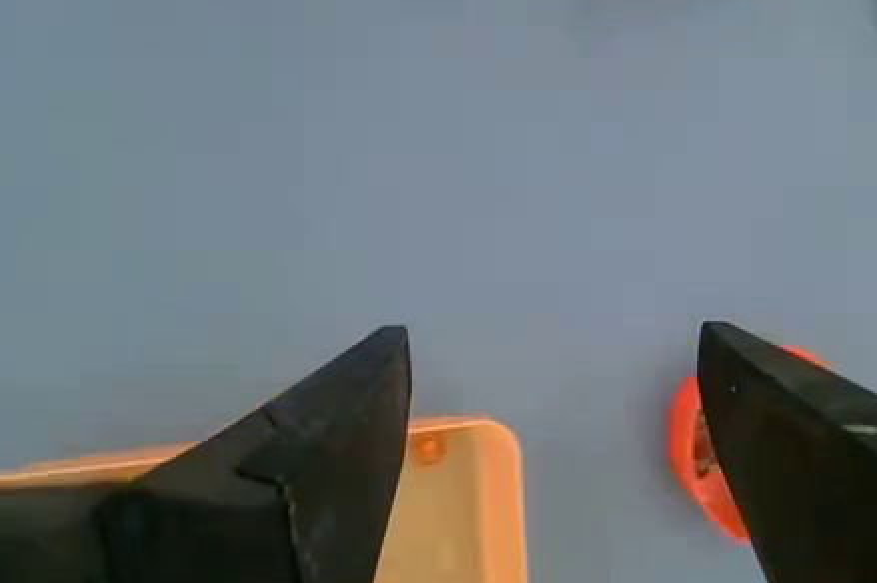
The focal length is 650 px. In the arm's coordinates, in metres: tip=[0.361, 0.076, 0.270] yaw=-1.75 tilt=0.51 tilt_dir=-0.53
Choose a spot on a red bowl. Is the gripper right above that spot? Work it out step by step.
Red bowl: pixel (686, 448)
Where the gripper would land: (421, 340)
Offset right in the image ~ 0.155 m
Offset up in the image ~ -0.063 m
Image right, in the arm's axes = (cos(yaw), sin(yaw)) = (cos(-1.75), sin(-1.75)) = (-0.178, -0.984)
Image up, in the arm's axes = (-sin(yaw), cos(yaw)) = (0.984, -0.178)
Move = offset right * image right + offset up * image up = 0.155 * (-0.178, -0.984) + (-0.063) * (0.984, -0.178) = (-0.090, -0.141) m
New position = tip + move = (0.361, 0.076) + (-0.090, -0.141) = (0.271, -0.065) m
Length of the move = sqrt((-0.090)**2 + (-0.141)**2) = 0.167 m
Lined up (within 0.02 m)? 0.167 >= 0.02, so no
